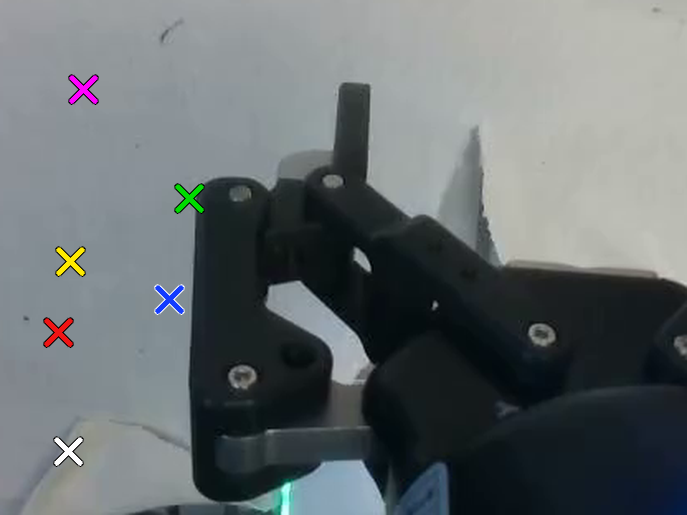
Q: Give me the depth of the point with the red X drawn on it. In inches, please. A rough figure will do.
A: 24in.
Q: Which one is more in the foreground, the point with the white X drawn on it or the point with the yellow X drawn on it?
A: The point with the yellow X drawn on it.
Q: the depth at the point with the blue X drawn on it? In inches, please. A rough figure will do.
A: 23in.
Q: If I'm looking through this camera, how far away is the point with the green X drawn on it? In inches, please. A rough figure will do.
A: 21in.
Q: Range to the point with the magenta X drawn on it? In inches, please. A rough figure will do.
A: 20in.
